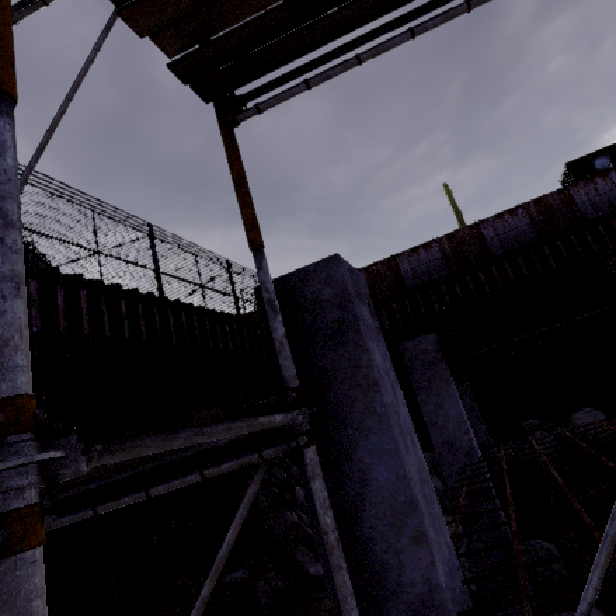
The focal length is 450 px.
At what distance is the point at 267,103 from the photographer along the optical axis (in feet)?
9.09

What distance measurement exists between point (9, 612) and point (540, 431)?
42.6 feet

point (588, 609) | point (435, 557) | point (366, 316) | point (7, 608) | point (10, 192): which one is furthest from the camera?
point (366, 316)

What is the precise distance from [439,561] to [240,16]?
3081mm

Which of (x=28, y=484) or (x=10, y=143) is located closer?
(x=28, y=484)

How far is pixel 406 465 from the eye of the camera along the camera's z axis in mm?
2495

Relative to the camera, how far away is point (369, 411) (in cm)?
258

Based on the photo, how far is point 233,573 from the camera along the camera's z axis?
857cm

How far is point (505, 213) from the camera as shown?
18605mm

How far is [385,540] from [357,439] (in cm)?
51

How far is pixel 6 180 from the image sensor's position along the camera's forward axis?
3.94 feet

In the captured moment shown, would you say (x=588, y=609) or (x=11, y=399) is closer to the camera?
(x=11, y=399)

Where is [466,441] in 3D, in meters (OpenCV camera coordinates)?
(2.49, 2.03, 6.94)

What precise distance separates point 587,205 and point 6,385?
2096 centimetres

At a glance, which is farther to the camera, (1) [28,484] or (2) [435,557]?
(2) [435,557]

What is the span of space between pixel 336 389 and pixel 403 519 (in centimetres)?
76

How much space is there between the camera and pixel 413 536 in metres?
2.40

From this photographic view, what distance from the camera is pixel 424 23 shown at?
243 centimetres

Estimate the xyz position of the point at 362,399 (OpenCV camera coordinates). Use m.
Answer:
(0.33, 0.51, 2.60)

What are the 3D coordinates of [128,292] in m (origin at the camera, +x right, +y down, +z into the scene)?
(-3.86, -0.40, 10.42)

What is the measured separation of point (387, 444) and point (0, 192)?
207cm

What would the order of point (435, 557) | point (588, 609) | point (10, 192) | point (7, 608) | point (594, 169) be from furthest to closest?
point (594, 169), point (435, 557), point (588, 609), point (10, 192), point (7, 608)

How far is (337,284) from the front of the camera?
9.08 feet
